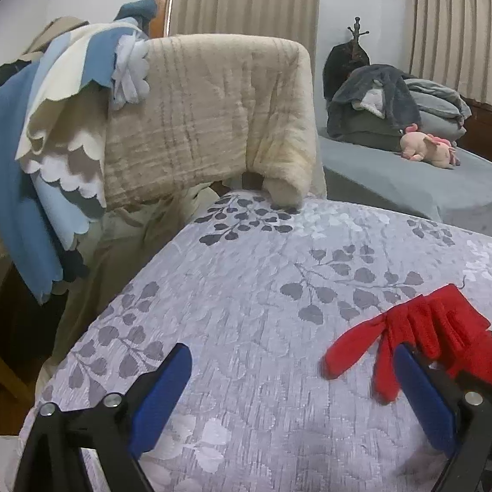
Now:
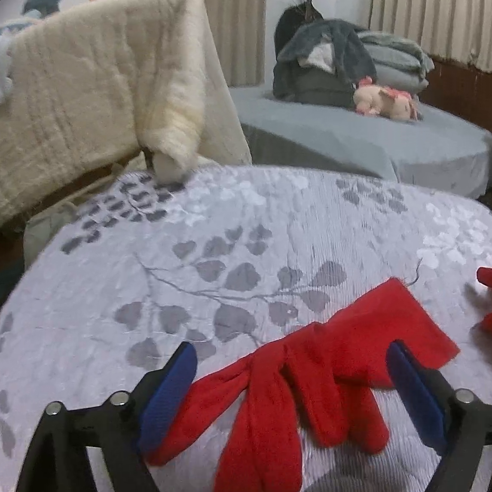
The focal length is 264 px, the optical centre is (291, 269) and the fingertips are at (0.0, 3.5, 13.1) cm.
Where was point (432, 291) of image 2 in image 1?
[473, 294]
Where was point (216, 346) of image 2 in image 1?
[358, 311]
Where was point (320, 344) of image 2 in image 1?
[425, 306]
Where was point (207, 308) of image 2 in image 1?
[347, 290]
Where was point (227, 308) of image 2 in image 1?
[360, 291]
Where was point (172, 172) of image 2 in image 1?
[290, 198]
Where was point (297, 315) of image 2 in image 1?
[400, 298]
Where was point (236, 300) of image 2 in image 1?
[363, 287]
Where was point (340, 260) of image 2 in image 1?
[418, 271]
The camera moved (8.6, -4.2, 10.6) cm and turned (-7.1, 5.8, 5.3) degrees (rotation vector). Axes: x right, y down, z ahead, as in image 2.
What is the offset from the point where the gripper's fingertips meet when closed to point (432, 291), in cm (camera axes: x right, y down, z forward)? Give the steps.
Same point in image 1: (473, 294)
Lens distortion: large, but it mostly cancels out here
Corrected for the turn = (473, 294) rotated by (7.1, -5.8, -5.3) degrees = (436, 246)
Parallax in y = 246 - 291 = -45 px
Pixels from centre = 246 - 269 = -23 px
Depth = (focal length * move down - pixels from centre * move ahead) / parallax = (264 * (-4.2) - (-23) * 10.6) / (-45) = (-1108.8 - (-243.8)) / (-45) = -865 / (-45) = 19.2 cm
Right of the camera: about 11.4 cm
Down from the camera: about 1.8 cm
Offset = (right, down, depth) - fingertips = (11.4, 1.8, 19.2) - (0.0, 3.5, 13.1) = (11.4, -1.7, 6.1) cm
If I closed now, would that point be between the fingertips? no
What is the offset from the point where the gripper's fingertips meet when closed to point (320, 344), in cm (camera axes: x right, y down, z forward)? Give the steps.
Same point in image 1: (425, 306)
Lens distortion: large, but it mostly cancels out here
Corrected for the turn = (425, 306) rotated by (7.1, -5.8, -5.3) degrees = (393, 262)
Parallax in y = 262 - 344 = -82 px
Pixels from centre = 262 - 269 = -7 px
Depth = (focal length * move down - pixels from centre * move ahead) / parallax = (264 * (-4.2) - (-7) * 10.6) / (-82) = (-1108.8 - (-74.2)) / (-82) = -1034.6 / (-82) = 12.6 cm
Right of the camera = (x - centre x) * depth / focal length = (320 - 291) * 12.6 / 264 = 1.4 cm
Down from the camera = (y - centre y) * depth / focal length = (344 - 269) * 12.6 / 264 = 3.6 cm
Offset = (right, down, depth) - fingertips = (1.4, 3.6, 12.6) - (0.0, 3.5, 13.1) = (1.4, 0.1, -0.5) cm
If I closed now, would that point be between the fingertips? yes
